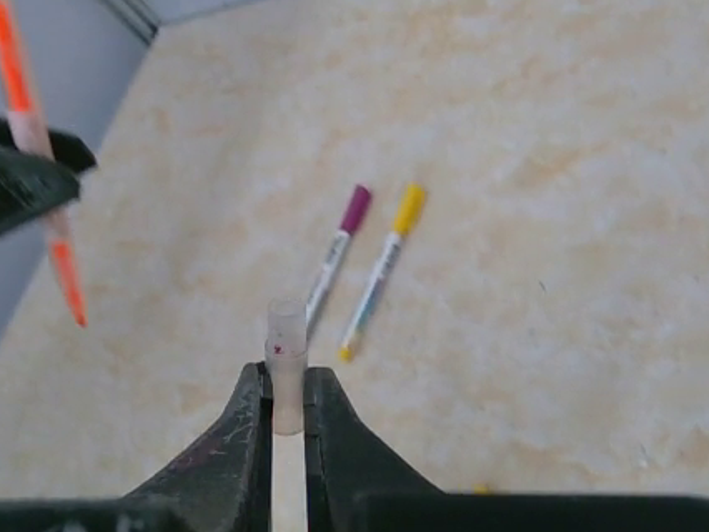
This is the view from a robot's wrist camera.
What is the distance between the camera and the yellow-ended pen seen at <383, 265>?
About 46.8 cm from the camera.
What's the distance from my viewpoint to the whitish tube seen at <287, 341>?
Looks like 13.3 cm.
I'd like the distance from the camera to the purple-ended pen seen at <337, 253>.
Its depth is about 49.8 cm.
